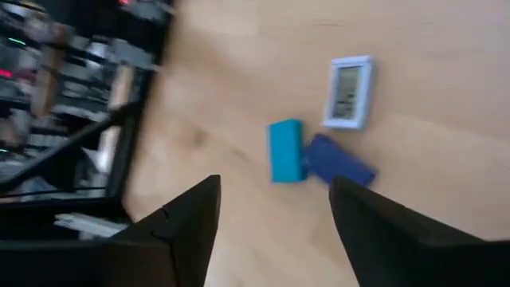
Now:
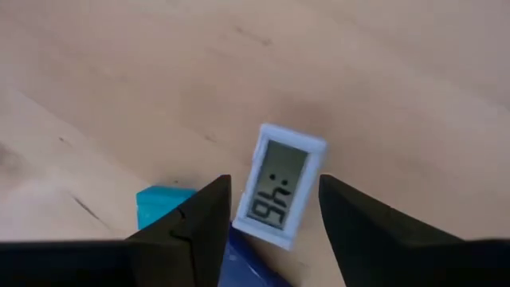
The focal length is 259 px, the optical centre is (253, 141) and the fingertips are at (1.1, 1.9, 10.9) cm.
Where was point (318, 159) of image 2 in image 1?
[368, 68]
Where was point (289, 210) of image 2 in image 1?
[356, 105]
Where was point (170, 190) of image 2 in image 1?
[286, 119]
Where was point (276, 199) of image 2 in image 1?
[348, 102]
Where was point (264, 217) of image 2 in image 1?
[342, 116]
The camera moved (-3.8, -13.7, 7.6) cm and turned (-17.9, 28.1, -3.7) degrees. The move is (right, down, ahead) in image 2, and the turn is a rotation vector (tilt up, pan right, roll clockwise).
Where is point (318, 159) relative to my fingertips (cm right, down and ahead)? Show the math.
Same point in image 1: (368, 68)
Lens distortion: small
Without the rotation = (368, 68) rotated by (17.9, -28.1, 3.7) degrees = (247, -15)
Parallax in y = -15 − 159 = -174 px
Pixels from centre = -15 − 141 = -156 px
Depth = (focal length × move down − pixels from centre × move ahead) ÷ parallax = (259 × (-13.7) − (-156) × 7.6) ÷ (-174) = (-3548.3 − (-1185.6)) ÷ (-174) = -2362.7 ÷ (-174) = 13.6 cm
Right of the camera = (x − centre x) × depth ÷ focal length = (318 − 253) × 13.6 ÷ 259 = 3.4 cm
Down from the camera = (y − centre y) × depth ÷ focal length = (159 − 141) × 13.6 ÷ 259 = 0.9 cm
Offset = (right, down, depth) − fingertips = (3.4, 0.9, 13.6) − (1.1, 1.9, 10.9) = (2.3, -1.0, 2.7) cm
If I closed now, would that point be between the fingertips? no
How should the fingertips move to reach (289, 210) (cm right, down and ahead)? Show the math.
Same point in image 1: (356, 105)
Lens distortion: small
Without the rotation = (356, 105) rotated by (17.9, -28.1, 3.7) degrees = (231, 23)
Parallax in y = 23 − 210 = -187 px
Pixels from centre = 23 − 141 = -118 px
Depth = (focal length × move down − pixels from centre × move ahead) ÷ parallax = (259 × (-13.7) − (-118) × 7.6) ÷ (-187) = (-3548.3 − (-896.8)) ÷ (-187) = -2651.5 ÷ (-187) = 14.2 cm
Right of the camera = (x − centre x) × depth ÷ focal length = (289 − 253) × 14.2 ÷ 259 = 2.0 cm
Down from the camera = (y − centre y) × depth ÷ focal length = (210 − 141) × 14.2 ÷ 259 = 3.8 cm
Offset = (right, down, depth) − fingertips = (2.0, 3.8, 14.2) − (1.1, 1.9, 10.9) = (0.9, 1.9, 3.3) cm
If I closed now, would that point be between the fingertips? no
